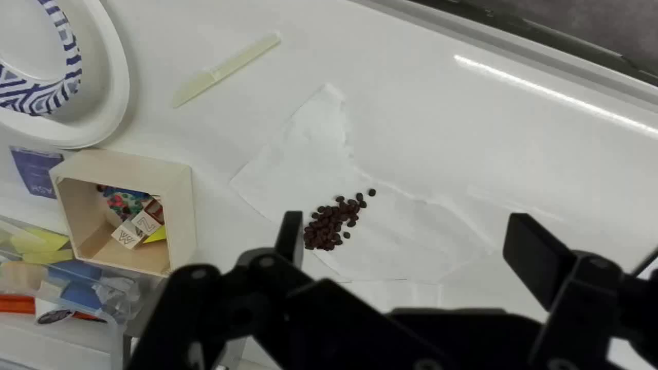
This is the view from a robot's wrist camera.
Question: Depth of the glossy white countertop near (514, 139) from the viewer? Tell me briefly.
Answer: 14.9 inches or so.

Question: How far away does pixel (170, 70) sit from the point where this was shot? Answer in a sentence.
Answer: That's 15.5 inches.

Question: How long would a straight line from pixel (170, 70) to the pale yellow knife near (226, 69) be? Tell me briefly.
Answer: Close to 2.4 inches.

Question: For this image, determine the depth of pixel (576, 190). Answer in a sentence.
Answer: That's 15.6 inches.

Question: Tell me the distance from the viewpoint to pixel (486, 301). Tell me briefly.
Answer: Close to 19.5 inches.

